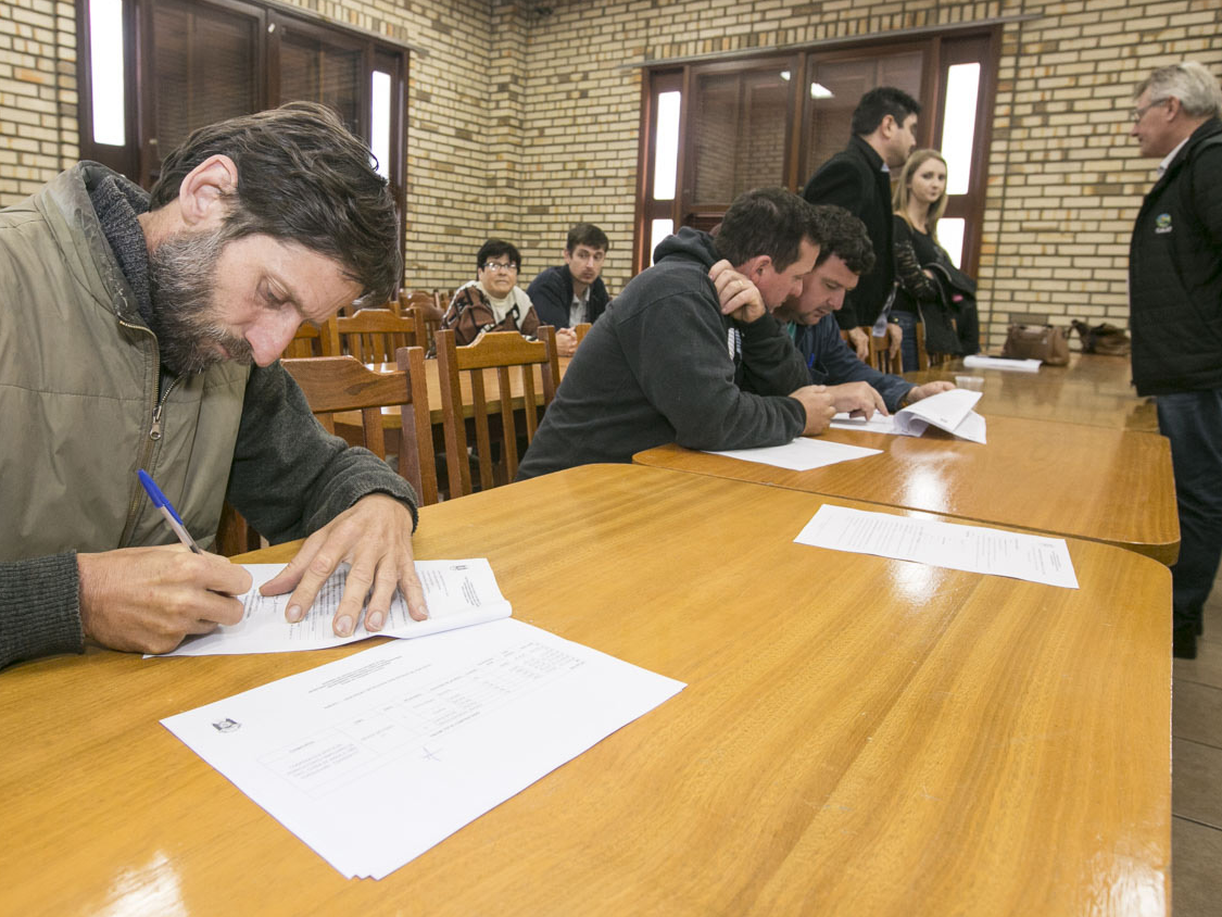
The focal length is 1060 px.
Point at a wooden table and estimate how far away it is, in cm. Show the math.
Position in the image: (994, 480)
Opposite edges: (632, 456), (1170, 490)
Apparent size = √((1170 - 632)² + (490 - 456)²) = 539 px
Physical size ≈ 79.4 cm
Distance = focal length × physical size / apparent size = 1060 × 79.4 / 539 = 156.1 cm
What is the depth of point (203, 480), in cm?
111.7
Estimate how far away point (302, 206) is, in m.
0.998
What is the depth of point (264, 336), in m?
1.040
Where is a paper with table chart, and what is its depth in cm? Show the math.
Position in the image: (416, 733)
Opposite edges: (225, 777), (680, 685)
Apparent size = √((680 - 225)² + (777 - 685)²) = 464 px
Physical size ≈ 31.5 cm
Distance = focal length × physical size / apparent size = 1060 × 31.5 / 464 = 72.0 cm
